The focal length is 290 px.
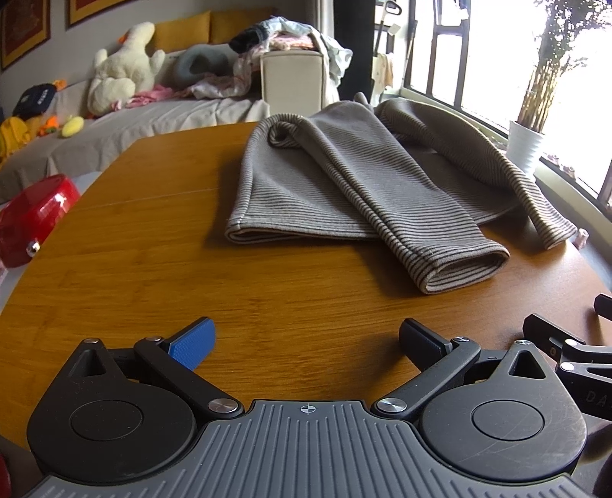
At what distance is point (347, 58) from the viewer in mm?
1165

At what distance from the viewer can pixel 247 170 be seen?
0.874 ft

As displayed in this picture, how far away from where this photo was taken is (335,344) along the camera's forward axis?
0.494 ft

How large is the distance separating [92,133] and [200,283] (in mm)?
1338

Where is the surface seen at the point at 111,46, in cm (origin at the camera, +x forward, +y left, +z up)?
(114.6, 126.3, 133.3)

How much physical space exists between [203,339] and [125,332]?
72 millimetres

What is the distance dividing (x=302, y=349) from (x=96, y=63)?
198.8cm

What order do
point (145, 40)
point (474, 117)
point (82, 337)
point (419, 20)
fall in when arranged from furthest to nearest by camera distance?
point (419, 20), point (474, 117), point (145, 40), point (82, 337)

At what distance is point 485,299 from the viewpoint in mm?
172

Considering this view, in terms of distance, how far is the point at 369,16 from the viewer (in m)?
1.16

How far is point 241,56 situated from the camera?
37.05 inches

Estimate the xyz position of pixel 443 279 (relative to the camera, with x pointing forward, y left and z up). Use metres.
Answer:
(0.178, -0.093, -0.018)

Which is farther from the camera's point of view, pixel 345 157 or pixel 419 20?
pixel 419 20

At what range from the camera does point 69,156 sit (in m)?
0.94

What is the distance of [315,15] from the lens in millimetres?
1058

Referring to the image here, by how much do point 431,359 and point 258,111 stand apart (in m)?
1.09

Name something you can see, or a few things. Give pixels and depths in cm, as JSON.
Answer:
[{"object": "wooden table", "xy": [153, 268], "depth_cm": 19.3}]

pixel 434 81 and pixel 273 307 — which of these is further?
pixel 434 81
